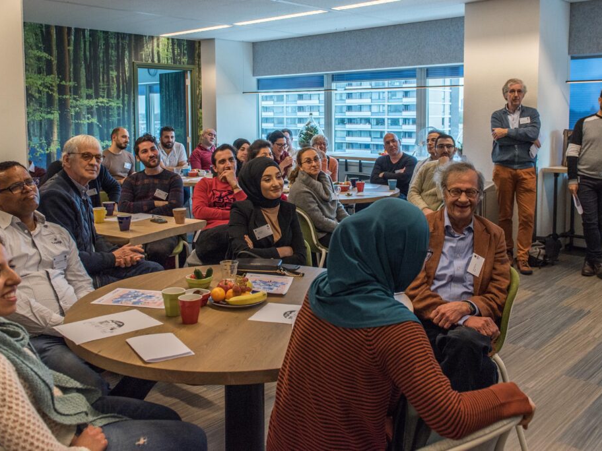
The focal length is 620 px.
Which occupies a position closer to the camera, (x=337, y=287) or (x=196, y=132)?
(x=337, y=287)

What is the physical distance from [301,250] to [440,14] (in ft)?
18.0

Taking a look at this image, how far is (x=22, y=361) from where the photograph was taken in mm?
1615

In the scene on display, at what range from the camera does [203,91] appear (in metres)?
10.5

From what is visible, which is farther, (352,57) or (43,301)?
(352,57)

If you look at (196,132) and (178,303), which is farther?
(196,132)

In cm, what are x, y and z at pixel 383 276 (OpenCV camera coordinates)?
(20, 13, 154)

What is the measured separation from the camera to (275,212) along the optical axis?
365 centimetres

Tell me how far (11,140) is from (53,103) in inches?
228

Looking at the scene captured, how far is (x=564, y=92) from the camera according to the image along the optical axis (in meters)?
6.97

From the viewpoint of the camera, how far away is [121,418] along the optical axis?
74.4 inches

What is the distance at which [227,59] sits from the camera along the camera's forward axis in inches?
413

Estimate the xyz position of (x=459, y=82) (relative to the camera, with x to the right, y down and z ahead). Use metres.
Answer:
(2.20, -2.00, 8.69)

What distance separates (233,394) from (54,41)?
312 inches

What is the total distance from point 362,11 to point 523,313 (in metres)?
4.42

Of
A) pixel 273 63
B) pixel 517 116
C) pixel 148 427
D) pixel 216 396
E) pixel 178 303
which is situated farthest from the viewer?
pixel 273 63

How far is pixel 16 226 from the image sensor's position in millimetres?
2751

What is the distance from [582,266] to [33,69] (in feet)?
24.2

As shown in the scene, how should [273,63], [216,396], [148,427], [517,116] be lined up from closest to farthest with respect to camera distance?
[148,427]
[216,396]
[517,116]
[273,63]

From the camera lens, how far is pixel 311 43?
9.95 metres

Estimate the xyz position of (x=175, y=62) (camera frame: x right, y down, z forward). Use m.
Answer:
(-2.05, -2.68, 10.24)

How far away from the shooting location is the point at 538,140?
6.39 meters

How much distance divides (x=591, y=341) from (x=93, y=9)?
6474 millimetres
